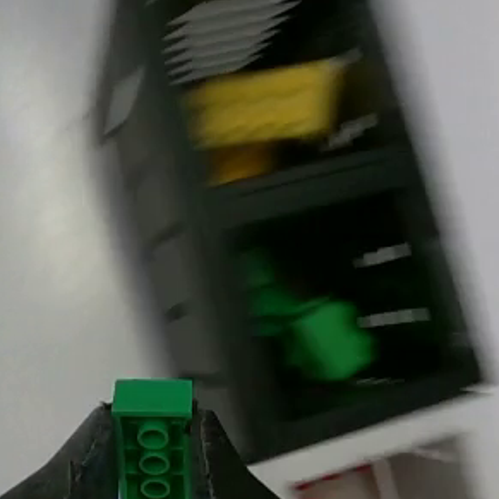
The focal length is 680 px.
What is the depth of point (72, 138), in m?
0.372
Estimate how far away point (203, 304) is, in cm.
24.8
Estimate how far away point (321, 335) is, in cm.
30.0
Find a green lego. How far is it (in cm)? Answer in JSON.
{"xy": [151, 410], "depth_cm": 13.2}
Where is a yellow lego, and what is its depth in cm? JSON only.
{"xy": [273, 103], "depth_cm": 29.8}
